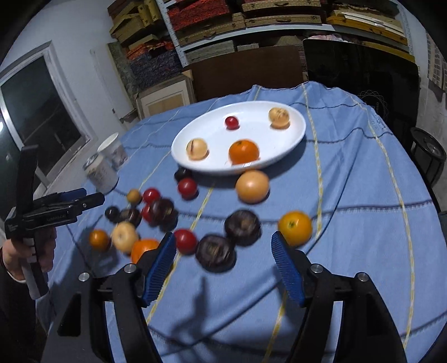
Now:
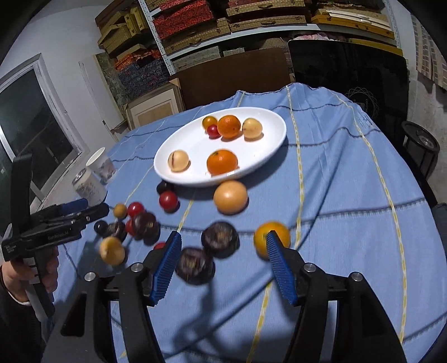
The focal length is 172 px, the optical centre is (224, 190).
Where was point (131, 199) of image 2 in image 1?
[146, 185]
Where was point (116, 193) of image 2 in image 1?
[129, 180]
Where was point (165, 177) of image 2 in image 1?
[185, 164]
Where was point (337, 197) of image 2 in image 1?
[354, 193]
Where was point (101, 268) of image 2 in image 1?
[112, 254]
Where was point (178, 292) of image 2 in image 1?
[196, 280]
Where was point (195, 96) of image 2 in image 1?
[207, 89]
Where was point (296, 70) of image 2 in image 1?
[309, 69]
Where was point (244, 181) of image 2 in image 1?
[267, 171]
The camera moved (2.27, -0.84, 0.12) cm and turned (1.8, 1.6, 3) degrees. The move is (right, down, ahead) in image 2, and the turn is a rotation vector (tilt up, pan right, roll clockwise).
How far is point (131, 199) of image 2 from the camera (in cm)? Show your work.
Match in image 1: (146, 185)
Lens distortion: too large to triangulate
Depth ≈ 31.1 cm
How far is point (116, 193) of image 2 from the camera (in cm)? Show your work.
Match in image 1: (129, 180)
Lens distortion: too large to triangulate
Depth ≈ 34.9 cm
